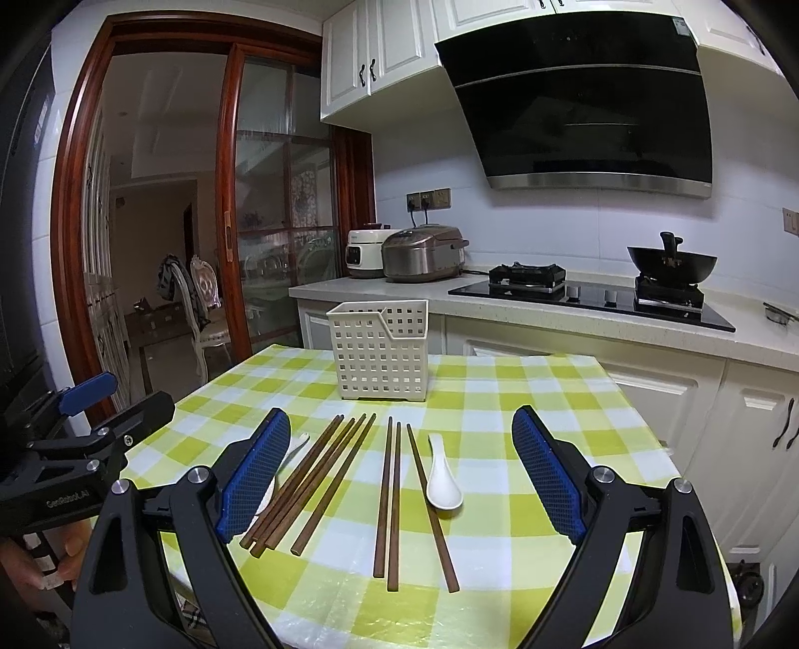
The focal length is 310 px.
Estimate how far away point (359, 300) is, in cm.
100.7
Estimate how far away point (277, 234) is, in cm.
137.4
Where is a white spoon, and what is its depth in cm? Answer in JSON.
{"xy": [445, 494], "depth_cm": 27.0}
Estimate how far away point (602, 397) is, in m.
0.429
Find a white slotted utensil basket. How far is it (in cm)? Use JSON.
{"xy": [378, 339], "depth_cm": 45.6}
